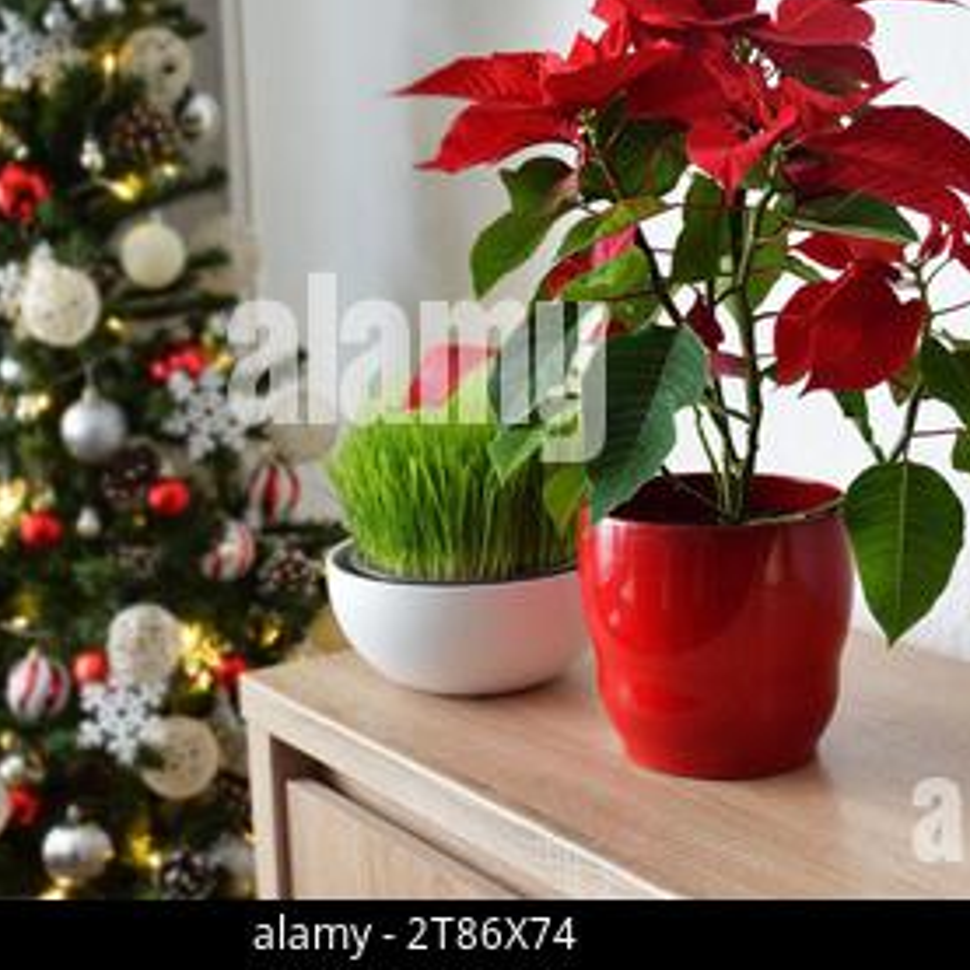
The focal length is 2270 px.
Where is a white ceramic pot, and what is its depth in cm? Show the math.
Position in the image: (460, 628)
Edges: (337, 614), (583, 642)
Size in pixels = √((583 − 337)² + (642 − 614)²) = 248 px
Actual size ≈ 14.0 cm
Depth = focal length × actual size / size in pixels = 2270 × 14.0 / 248 = 128.1 cm
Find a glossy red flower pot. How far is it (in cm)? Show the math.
Position in the image: (719, 625)
Edges: (709, 779), (758, 477)
Size in pixels = √((758 − 709)² + (779 − 477)²) = 306 px
Actual size ≈ 15.4 cm
Depth = focal length × actual size / size in pixels = 2270 × 15.4 / 306 = 114.2 cm
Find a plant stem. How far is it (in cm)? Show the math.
Position in the image: (751, 358)
Edges: (744, 520), (751, 211)
Size in pixels = √((751 − 744)² + (520 − 211)²) = 309 px
Actual size ≈ 15.4 cm
Depth = focal length × actual size / size in pixels = 2270 × 15.4 / 309 = 113.1 cm
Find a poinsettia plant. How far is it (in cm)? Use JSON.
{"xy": [768, 260], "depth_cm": 117.0}
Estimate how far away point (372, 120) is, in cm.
203.7
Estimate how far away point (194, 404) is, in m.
1.88
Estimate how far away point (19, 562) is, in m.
1.91
